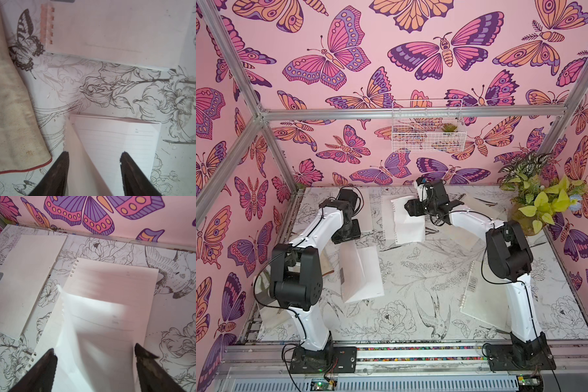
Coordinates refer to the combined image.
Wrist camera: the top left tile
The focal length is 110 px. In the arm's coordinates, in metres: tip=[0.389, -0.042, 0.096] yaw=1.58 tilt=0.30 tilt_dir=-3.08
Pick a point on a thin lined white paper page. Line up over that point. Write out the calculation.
Thin lined white paper page: at (113, 144)
Spot straight below the gripper: (96, 119)
Gap right in the picture ≈ 0.030 m
Gap up in the picture ≈ -0.040 m
Picture right, in the arm's axes = (cos(yaw), sin(yaw)) = (cos(1.58), sin(1.58)) = (-0.009, 1.000)
Picture up, in the arm's axes = (-sin(yaw), cos(yaw)) = (-1.000, -0.009)
Move = gap right · picture right + gap up · picture up = 0.030 · (-0.009, 1.000) + (-0.040) · (-1.000, -0.009) = (0.040, 0.030) m
Goal = tip + move = (0.389, -0.042) + (0.040, 0.030) = (0.429, -0.012) m
Distance to move = √(0.040² + 0.030²) = 0.050 m
Lined up to begin with (within 0.02 m)? 0.050 ≥ 0.02, so no
